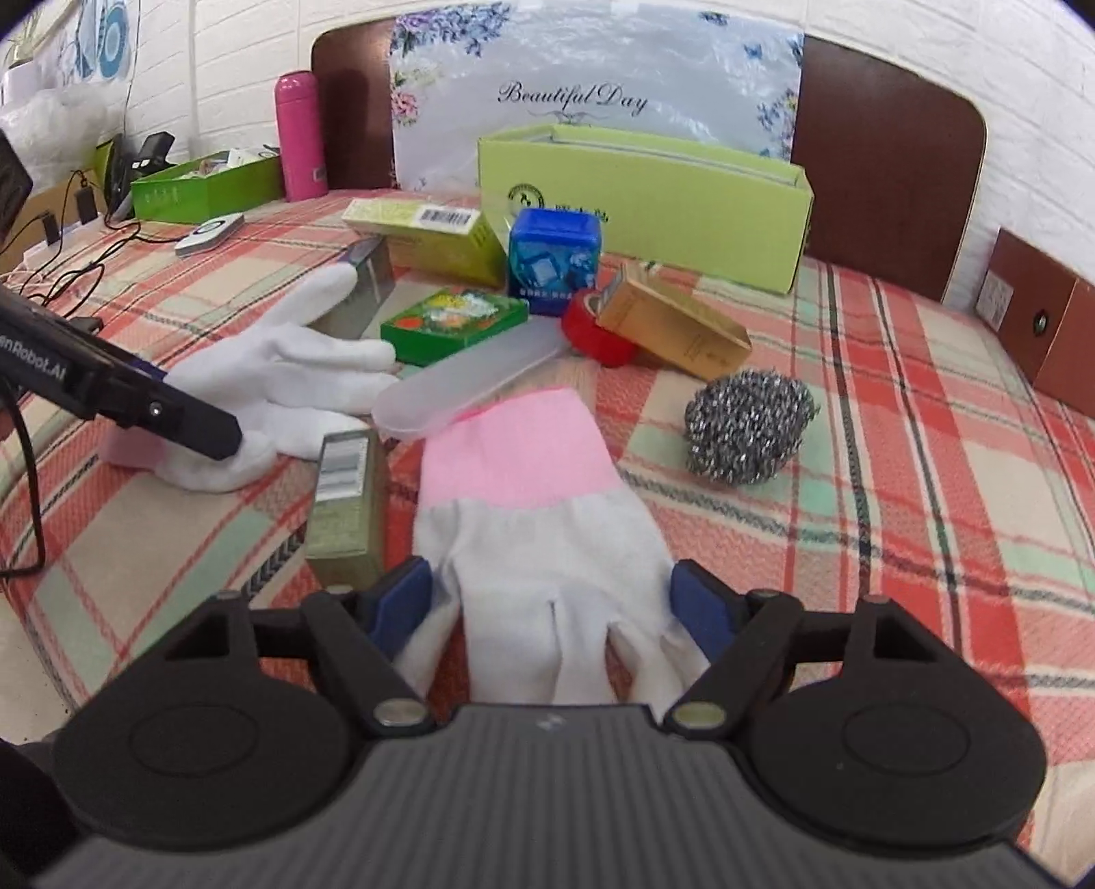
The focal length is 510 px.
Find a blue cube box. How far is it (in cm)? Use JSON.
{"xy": [553, 245], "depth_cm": 27.8}
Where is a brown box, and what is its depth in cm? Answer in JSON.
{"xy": [663, 319], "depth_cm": 24.6}
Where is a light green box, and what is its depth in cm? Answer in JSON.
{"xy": [716, 211], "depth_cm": 34.0}
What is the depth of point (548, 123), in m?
0.48
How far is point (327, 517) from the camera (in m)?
0.15
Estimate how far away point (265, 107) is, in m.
0.60
